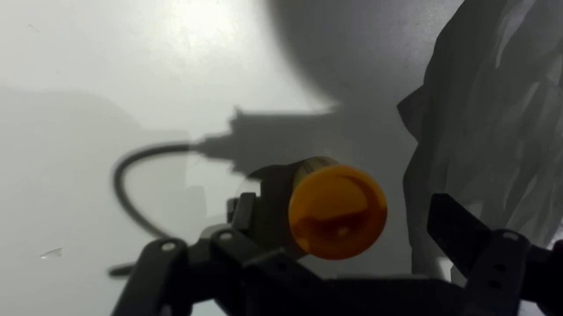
**Question:** I'm about to grab the yellow container. How wide is it? A rough figure will do.
**Answer:** about 51 millimetres

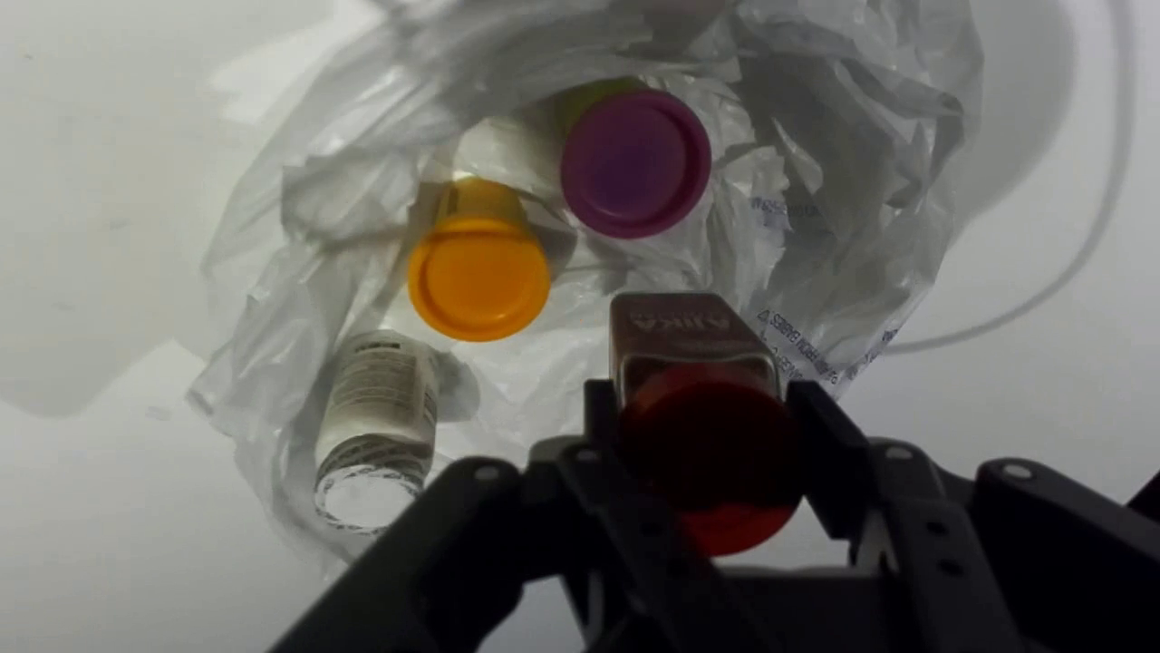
**Question:** I'm about to grab the white bottle. How wide is it? A rough figure will do.
**Answer:** about 45 millimetres

